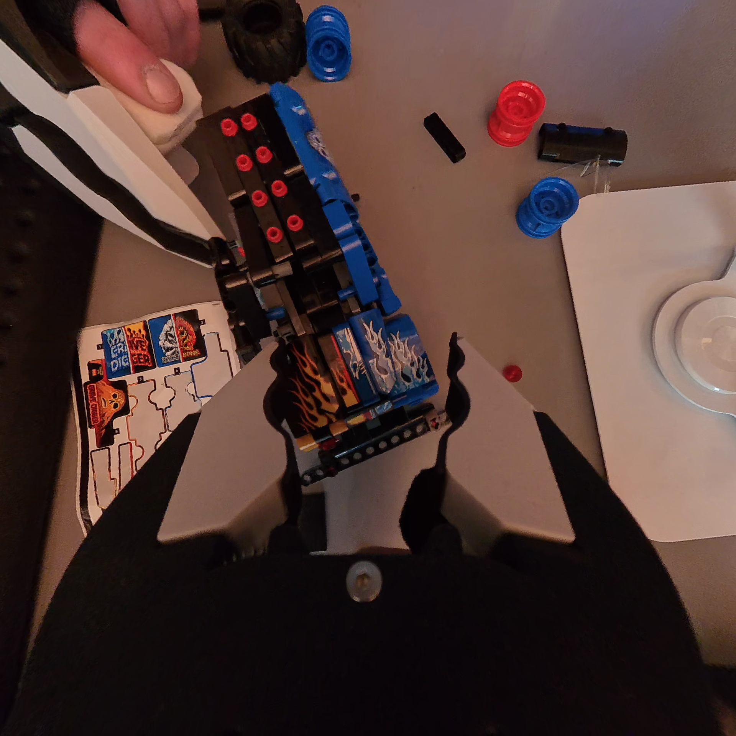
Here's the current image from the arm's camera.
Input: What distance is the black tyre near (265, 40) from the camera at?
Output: 7.9 in
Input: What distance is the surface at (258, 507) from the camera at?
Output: 2.5 in
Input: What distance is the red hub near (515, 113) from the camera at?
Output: 8.3 in
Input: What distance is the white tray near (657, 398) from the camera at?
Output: 7.7 in
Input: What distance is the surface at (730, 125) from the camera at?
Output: 8.8 in
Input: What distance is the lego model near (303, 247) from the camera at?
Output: 4.5 in
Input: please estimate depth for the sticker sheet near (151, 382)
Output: 7.8 in
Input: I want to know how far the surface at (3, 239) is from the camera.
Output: 7.4 in
